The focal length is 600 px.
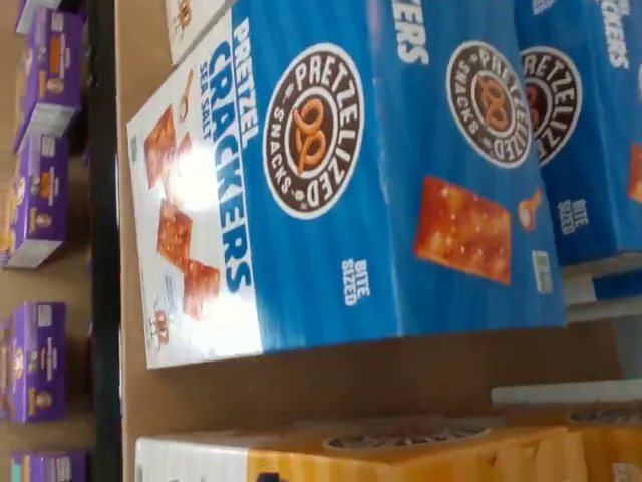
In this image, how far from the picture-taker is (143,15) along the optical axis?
1.229ft

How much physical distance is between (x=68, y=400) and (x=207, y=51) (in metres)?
0.778

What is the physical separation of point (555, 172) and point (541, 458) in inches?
5.17

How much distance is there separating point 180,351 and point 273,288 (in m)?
0.096

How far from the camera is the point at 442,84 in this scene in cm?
18.0

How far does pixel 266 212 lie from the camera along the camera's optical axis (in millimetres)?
220

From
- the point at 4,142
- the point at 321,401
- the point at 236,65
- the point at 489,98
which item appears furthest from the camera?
the point at 4,142

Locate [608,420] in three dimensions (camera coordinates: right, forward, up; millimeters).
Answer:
(120, 262, -72)

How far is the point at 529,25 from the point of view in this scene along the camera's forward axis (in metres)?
0.271

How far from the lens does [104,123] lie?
0.379 metres

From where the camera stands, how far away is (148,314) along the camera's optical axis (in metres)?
0.323

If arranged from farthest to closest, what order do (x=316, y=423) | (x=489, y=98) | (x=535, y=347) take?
(x=535, y=347)
(x=316, y=423)
(x=489, y=98)

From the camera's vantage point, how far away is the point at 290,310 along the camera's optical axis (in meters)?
0.205

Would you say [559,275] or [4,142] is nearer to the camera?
[559,275]

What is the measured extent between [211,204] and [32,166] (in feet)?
1.948

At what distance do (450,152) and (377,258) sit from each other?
0.127 ft

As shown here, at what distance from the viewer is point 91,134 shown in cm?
39.6

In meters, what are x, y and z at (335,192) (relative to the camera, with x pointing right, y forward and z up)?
(0.002, 0.186, 0.018)

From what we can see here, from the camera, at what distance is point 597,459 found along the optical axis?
23.3cm

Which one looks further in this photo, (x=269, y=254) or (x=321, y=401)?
(x=321, y=401)

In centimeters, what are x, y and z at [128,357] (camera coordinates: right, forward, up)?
(-10.7, 32.5, -5.7)

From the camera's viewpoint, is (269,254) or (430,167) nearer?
(430,167)

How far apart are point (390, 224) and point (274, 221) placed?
62 millimetres
